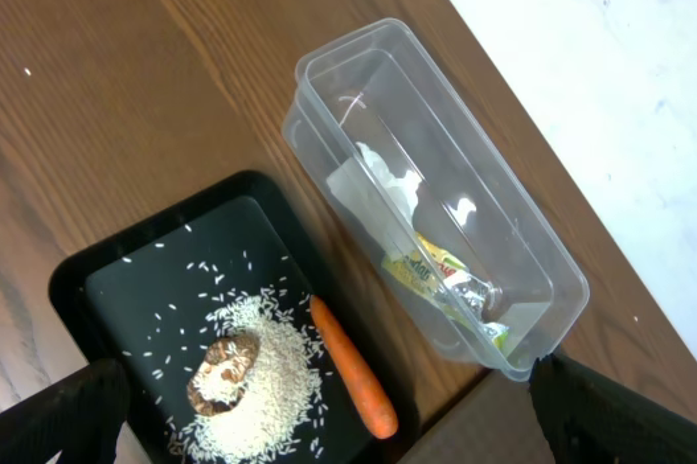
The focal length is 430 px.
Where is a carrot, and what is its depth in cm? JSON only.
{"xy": [373, 405], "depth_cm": 36.6}
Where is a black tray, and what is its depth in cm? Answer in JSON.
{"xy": [109, 291], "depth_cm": 34.0}
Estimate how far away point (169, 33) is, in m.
0.415
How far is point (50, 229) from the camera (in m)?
0.335
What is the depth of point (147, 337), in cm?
34.1
